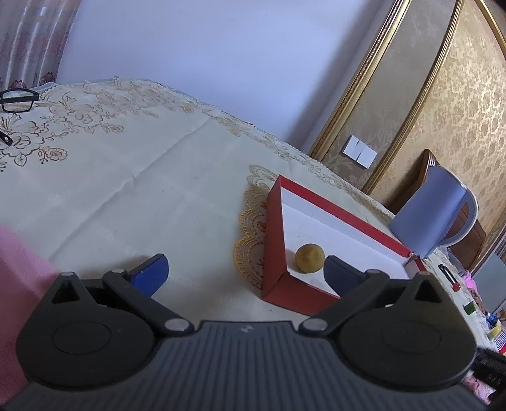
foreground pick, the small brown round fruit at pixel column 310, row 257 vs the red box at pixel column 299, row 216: small brown round fruit
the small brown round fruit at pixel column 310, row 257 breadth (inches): 1.1
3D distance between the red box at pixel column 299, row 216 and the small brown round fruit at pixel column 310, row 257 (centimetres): 11.2
